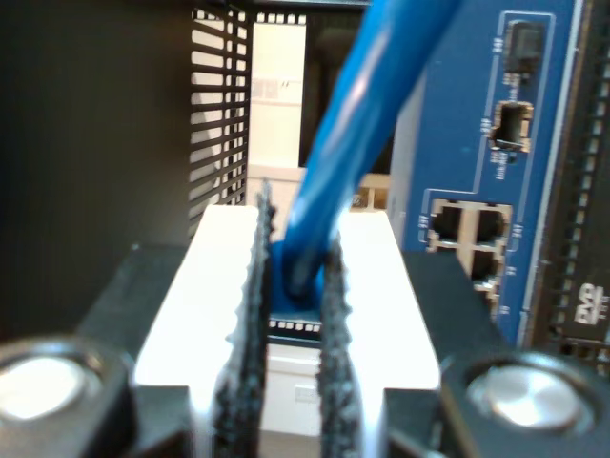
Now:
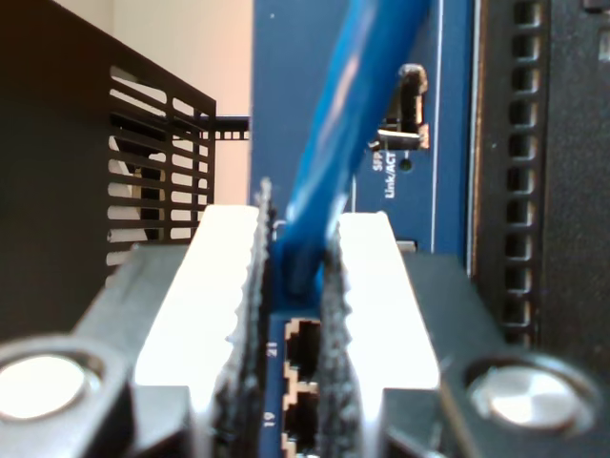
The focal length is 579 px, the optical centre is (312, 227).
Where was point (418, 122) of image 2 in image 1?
[524, 136]
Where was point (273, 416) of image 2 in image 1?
hidden
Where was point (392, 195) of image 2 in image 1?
[501, 177]
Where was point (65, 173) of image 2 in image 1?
[168, 88]
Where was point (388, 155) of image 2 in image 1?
[502, 154]
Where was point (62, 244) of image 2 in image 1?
[166, 148]
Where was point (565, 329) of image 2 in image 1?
[595, 262]
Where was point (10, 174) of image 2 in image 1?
[140, 95]
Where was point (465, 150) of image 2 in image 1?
[549, 154]
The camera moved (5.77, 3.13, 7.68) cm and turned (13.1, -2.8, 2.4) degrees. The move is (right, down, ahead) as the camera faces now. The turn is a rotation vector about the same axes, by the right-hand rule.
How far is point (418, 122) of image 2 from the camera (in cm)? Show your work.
In image 1: (524, 136)
Lens distortion: small
Corrected for the turn = (524, 136) rotated by (-13.1, 2.8, -2.4) degrees = (553, 259)
Parallax in y = 259 - 122 = 137 px
Pixels from centre = 259 - 227 = 32 px
Depth = (focal length * move down - pixels from centre * move ahead) / parallax = (579 * 3.13 - 32 * 7.68) / 137 = (1812.27 - 245.76) / 137 = 1566.51 / 137 = 11.4 cm
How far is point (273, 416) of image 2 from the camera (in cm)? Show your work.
In image 1: hidden, so can't triangulate
Estimated depth: about 11.7 cm
